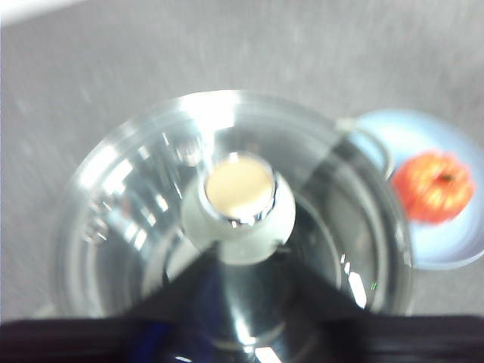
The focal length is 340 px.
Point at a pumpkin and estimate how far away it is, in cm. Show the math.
Pixel: (434, 185)
Edge pixels: (420, 155), (450, 219)
Span in the image = √((450 - 420)² + (219 - 155)²) = 71 px
Physical span ≈ 7.3 cm
Depth = focal length × physical span / span in the image = 340 × 7.3 / 71 = 35.0 cm
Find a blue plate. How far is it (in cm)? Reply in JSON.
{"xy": [452, 243], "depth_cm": 37.9}
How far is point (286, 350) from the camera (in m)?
0.239
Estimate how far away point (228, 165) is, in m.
0.195
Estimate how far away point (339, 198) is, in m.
0.291
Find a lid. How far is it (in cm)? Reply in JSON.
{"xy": [246, 174], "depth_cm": 19.2}
